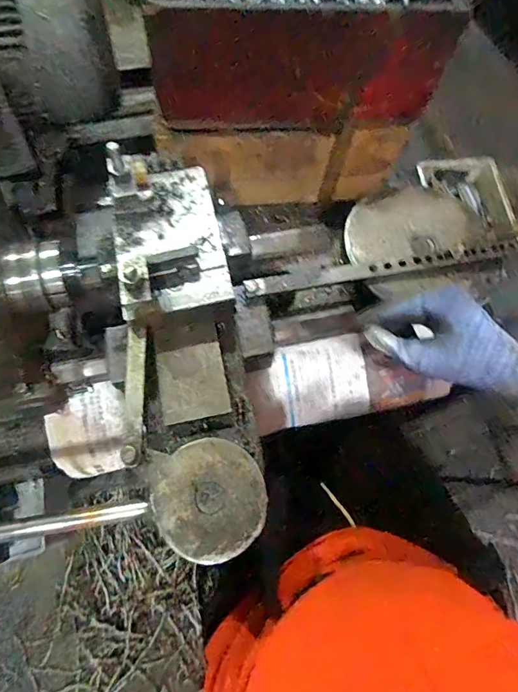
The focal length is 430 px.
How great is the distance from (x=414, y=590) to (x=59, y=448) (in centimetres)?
43.1

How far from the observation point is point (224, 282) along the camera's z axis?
44.3cm

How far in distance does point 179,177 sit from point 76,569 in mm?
1075

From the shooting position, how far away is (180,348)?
0.453 meters

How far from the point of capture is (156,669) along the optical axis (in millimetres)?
1094

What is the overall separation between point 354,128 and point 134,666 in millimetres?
1235

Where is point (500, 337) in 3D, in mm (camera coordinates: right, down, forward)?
(184, -8, 345)

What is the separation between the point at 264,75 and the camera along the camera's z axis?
1.619ft

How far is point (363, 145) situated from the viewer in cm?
59.6

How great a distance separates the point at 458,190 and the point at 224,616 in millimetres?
716

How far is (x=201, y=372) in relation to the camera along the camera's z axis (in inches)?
17.70

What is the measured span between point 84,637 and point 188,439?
3.174 feet

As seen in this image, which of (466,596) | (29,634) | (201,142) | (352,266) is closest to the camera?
(466,596)

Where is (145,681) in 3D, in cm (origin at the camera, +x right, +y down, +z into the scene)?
(-26.8, 76.9, 108.1)

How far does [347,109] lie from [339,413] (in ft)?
1.304

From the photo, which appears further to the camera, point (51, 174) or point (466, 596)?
point (51, 174)

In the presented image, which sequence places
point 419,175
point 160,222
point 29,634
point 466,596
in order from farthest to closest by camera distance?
point 29,634 > point 419,175 > point 160,222 > point 466,596

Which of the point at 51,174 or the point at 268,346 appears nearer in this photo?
the point at 268,346

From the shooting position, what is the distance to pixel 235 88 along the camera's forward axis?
50.3 cm

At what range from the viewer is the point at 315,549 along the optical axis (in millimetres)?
516

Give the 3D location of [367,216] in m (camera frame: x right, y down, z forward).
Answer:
(0.136, -0.164, 0.539)

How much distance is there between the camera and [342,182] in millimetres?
664

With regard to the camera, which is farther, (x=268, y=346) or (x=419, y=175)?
(x=419, y=175)
